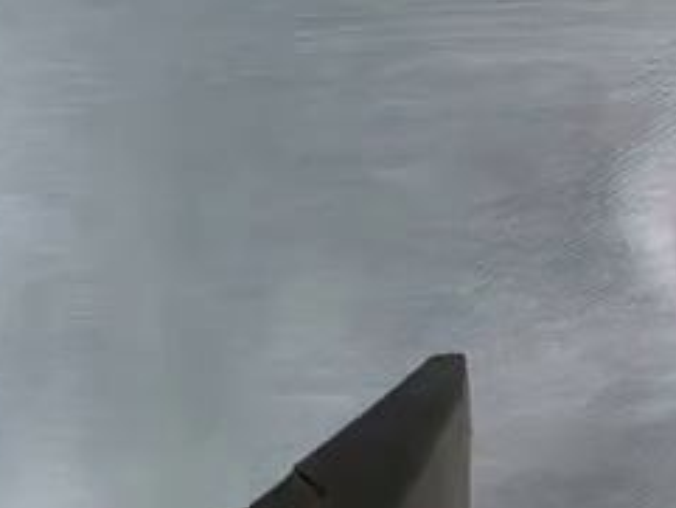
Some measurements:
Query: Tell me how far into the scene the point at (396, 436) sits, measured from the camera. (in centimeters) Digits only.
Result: 7.9
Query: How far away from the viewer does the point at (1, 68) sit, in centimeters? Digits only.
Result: 19.8
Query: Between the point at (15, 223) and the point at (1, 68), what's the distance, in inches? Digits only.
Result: 1.3
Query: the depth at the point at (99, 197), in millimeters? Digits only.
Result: 204
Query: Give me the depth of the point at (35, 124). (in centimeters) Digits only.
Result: 20.2
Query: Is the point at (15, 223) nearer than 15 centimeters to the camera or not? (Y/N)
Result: N.
